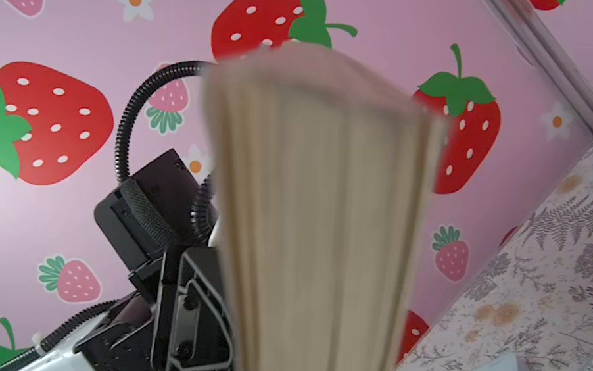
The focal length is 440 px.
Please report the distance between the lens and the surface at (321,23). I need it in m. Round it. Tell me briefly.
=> Seen from the camera, the surface at (321,23) lies at a depth of 0.73m.
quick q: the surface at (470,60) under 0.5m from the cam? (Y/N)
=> N
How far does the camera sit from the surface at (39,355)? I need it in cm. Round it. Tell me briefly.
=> The z-distance from the camera to the surface at (39,355) is 34cm.
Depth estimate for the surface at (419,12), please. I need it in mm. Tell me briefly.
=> The surface at (419,12) lies at roughly 748mm from the camera.
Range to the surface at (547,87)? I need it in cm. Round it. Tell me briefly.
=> The range from the camera to the surface at (547,87) is 78cm.
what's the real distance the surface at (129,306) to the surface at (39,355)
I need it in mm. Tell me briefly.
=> The actual distance between the surface at (129,306) and the surface at (39,355) is close to 93mm.
